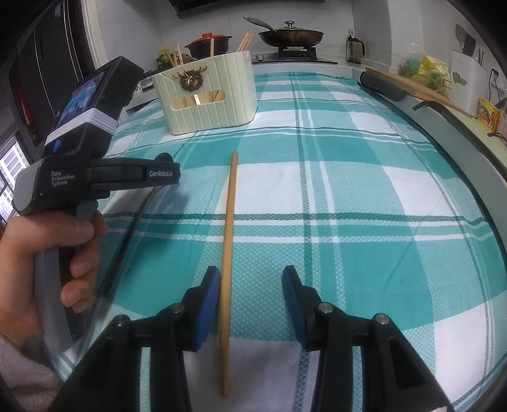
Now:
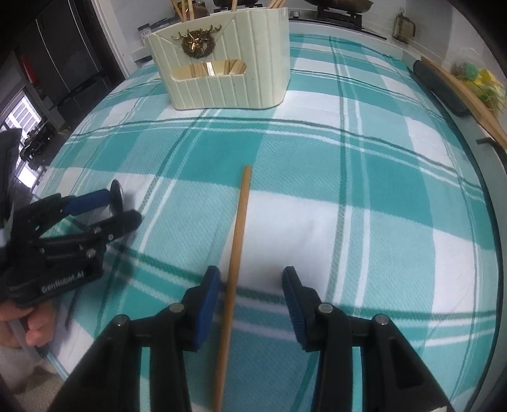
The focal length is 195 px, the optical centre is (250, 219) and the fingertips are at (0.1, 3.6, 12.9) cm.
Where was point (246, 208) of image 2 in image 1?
[236, 172]
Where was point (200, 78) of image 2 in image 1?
[192, 106]
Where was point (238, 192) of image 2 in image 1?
[228, 166]
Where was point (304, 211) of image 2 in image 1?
[275, 168]
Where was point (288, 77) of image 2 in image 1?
[256, 104]
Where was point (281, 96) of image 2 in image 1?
[251, 116]
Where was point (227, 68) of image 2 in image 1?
[211, 98]
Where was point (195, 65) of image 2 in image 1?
[186, 98]
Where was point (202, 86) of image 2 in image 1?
[194, 112]
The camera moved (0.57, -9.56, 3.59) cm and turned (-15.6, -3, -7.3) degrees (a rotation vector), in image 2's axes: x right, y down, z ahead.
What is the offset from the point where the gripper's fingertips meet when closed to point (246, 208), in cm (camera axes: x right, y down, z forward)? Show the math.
Same point in image 1: (236, 172)
Lens distortion: small
With the camera's turn undone = (236, 172) rotated by (15.6, 3, 7.3) degrees = (256, 110)
Parallax in y = 110 - 208 = -98 px
Pixels from centre = 110 - 219 = -109 px
Depth = (focal length * move down - pixels from centre * move ahead) / parallax = (195 * (-9.56) - (-109) * 3.59) / (-98) = (-1864.2 - (-391.31)) / (-98) = -1472.89 / (-98) = 15.0 cm
Right of the camera = (x - centre x) * depth / focal length = (246 - 250) * 15.0 / 195 = -0.3 cm
Down from the camera = (y - centre y) * depth / focal length = (208 - 219) * 15.0 / 195 = -0.8 cm
Offset = (right, down, depth) - fingertips = (-0.3, -0.8, 15.0) - (0.1, 3.6, 12.9) = (-0.4, -4.4, 2.1) cm
Is that point where the fingertips would close? no
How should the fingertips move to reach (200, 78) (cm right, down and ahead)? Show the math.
Same point in image 1: (192, 106)
Lens distortion: significant, but it mostly cancels in the depth
With the camera's turn undone = (192, 106) rotated by (15.6, 3, 7.3) degrees = (212, 14)
Parallax in y = 14 - 78 = -64 px
Pixels from centre = 14 - 219 = -205 px
Depth = (focal length * move down - pixels from centre * move ahead) / parallax = (195 * (-9.56) - (-205) * 3.59) / (-64) = (-1864.2 - (-735.95)) / (-64) = -1128.25 / (-64) = 17.6 cm
Right of the camera ≈ -5.7 cm
Down from the camera ≈ -16.2 cm
Offset = (right, down, depth) - fingertips = (-5.7, -16.2, 17.6) - (0.1, 3.6, 12.9) = (-5.8, -19.8, 4.7) cm
Is that point where the fingertips would close? no
